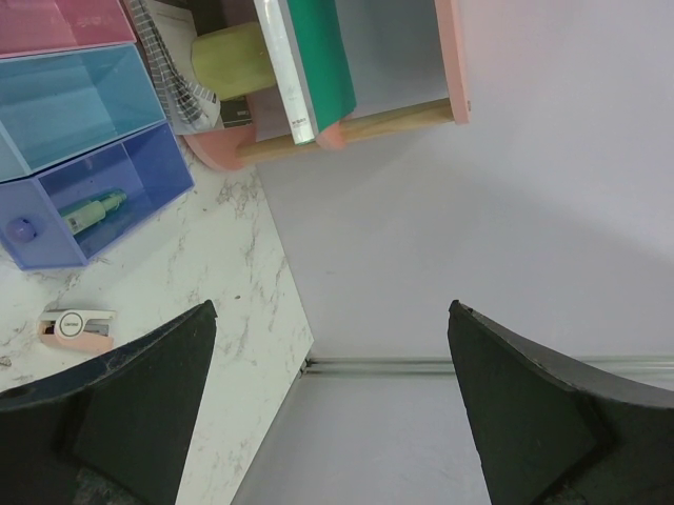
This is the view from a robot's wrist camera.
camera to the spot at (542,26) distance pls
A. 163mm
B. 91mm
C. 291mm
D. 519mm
D
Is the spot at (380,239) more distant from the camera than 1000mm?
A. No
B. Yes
A
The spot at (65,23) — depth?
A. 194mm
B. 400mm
B
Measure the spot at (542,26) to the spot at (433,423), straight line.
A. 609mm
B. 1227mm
A
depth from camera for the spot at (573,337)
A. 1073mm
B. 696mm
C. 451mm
B
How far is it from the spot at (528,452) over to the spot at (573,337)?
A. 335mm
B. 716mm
B
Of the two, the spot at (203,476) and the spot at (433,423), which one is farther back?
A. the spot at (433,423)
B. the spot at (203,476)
A
